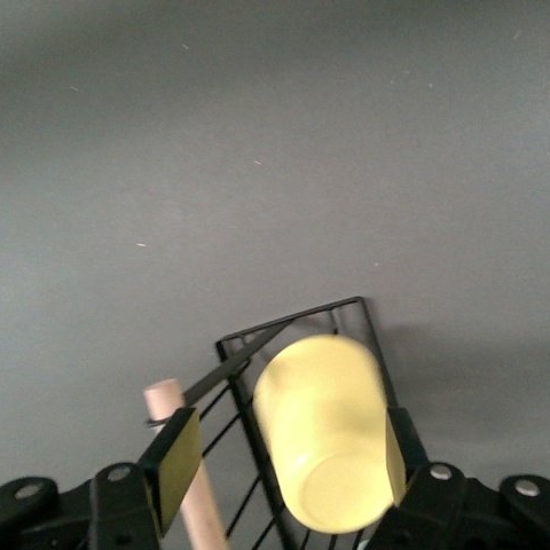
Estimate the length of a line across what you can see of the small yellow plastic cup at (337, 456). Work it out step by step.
True size ≈ 9.6 cm
Edges: (300, 340), (361, 528)
Apparent size = √((361 - 300)² + (528 - 340)²) = 198 px
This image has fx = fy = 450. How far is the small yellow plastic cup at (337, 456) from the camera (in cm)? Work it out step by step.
Depth = focal length × true size / apparent size = 450 × 9.6 / 198 = 21.8 cm
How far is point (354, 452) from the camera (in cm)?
19.7
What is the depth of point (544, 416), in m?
0.32
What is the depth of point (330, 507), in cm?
20.3
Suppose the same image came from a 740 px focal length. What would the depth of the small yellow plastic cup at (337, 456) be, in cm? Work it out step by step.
Depth = focal length × true size / apparent size = 740 × 9.6 / 198 = 35.9 cm
